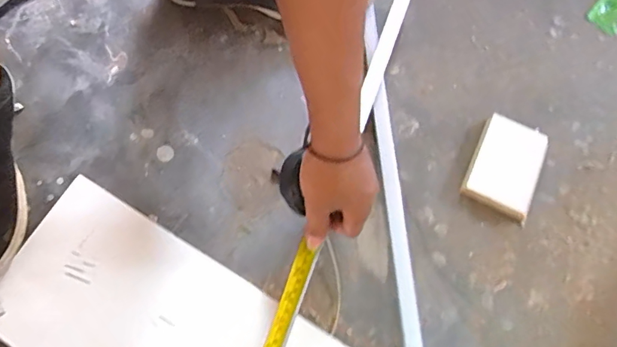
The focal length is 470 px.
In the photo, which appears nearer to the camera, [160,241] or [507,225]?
[160,241]

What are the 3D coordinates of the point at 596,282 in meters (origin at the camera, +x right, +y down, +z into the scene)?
(0.298, 0.113, 0.533)

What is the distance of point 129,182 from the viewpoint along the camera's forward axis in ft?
1.65

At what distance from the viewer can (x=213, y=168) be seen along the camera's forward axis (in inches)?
20.73

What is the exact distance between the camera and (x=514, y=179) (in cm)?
53.3

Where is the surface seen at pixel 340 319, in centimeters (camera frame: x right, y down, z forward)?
(3.1, 14.9, 49.3)

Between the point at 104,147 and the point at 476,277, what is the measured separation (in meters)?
0.43

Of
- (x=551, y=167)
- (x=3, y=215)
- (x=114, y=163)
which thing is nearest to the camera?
(x=3, y=215)

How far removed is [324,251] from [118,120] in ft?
0.92

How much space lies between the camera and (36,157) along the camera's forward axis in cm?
50.0

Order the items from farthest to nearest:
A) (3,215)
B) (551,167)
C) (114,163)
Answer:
(551,167), (114,163), (3,215)

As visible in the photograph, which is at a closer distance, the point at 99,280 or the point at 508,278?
the point at 99,280

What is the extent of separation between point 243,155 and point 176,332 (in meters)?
0.20

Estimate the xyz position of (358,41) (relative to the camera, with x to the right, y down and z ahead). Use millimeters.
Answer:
(36, -99, 353)

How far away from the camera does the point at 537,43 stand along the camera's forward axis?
625mm

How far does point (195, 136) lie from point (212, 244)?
12.8cm

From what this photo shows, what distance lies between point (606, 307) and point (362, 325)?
0.825ft

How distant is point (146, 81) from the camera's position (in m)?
0.55

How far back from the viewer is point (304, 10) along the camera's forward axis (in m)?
0.32

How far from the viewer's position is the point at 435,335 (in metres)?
0.50

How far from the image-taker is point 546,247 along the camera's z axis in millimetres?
539

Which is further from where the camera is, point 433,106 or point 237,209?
point 433,106

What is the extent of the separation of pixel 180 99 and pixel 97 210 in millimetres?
160
